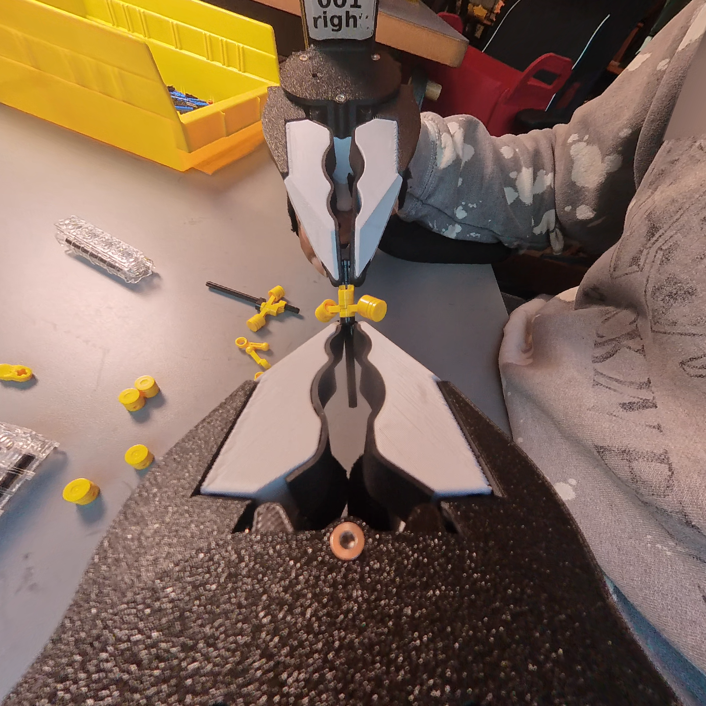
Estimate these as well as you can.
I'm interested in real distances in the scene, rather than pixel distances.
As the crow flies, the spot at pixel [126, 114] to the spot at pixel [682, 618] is 51.1 centimeters.
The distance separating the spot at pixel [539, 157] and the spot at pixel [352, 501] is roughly 34.7 centimeters.
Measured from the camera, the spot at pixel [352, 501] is 16.4 centimeters away.
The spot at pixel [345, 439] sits 18.5 centimeters from the camera.
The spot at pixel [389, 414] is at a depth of 8.3 centimeters.
